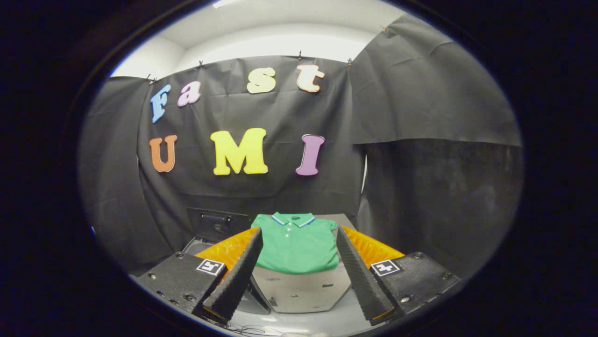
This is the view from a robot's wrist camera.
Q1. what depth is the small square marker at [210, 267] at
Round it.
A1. 0.06 m

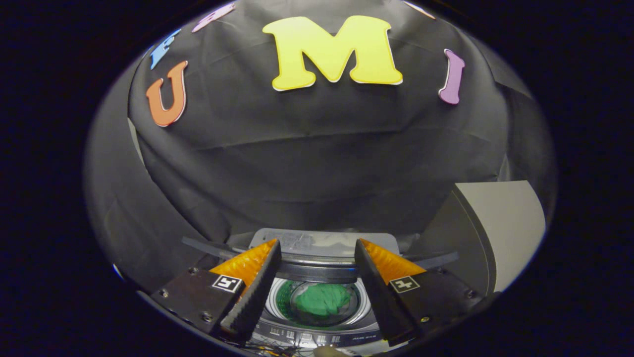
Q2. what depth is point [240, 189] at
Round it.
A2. 0.59 m

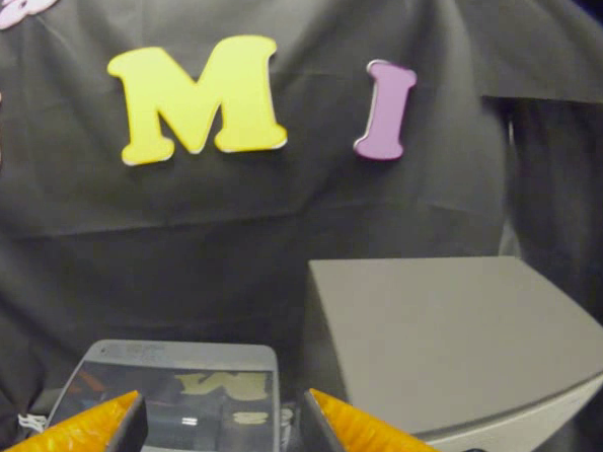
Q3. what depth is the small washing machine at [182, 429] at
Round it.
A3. 0.33 m

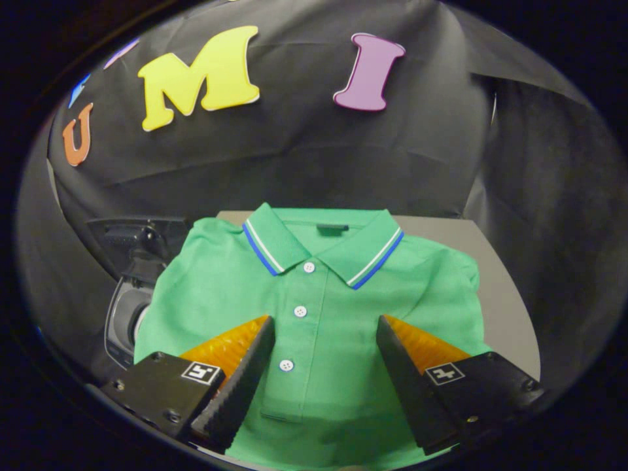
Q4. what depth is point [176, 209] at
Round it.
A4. 0.61 m

